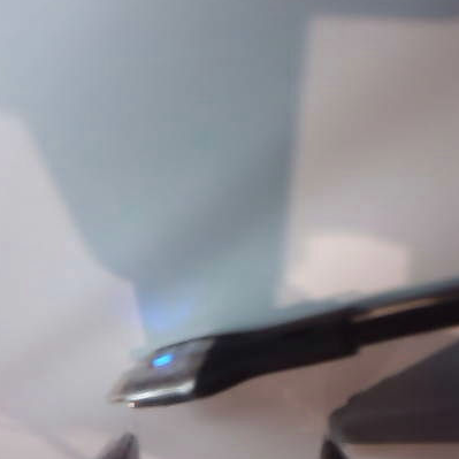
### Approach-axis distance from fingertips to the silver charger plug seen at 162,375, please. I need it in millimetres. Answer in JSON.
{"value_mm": 7}

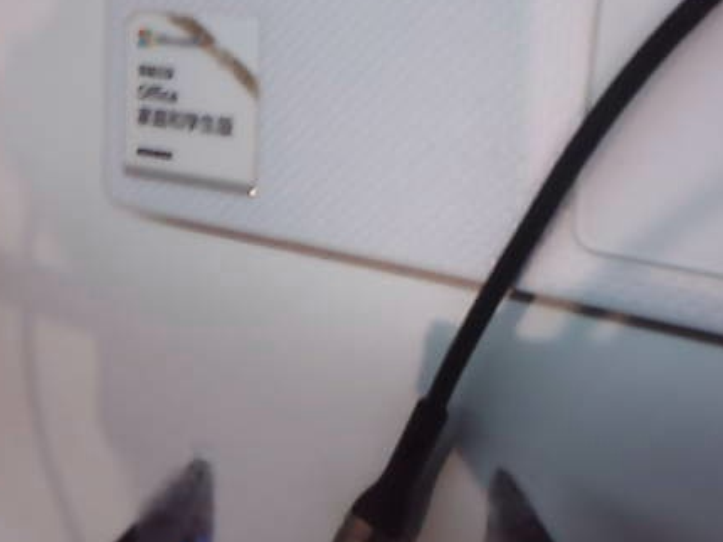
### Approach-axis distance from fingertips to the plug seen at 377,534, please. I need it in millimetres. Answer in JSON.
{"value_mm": 16}

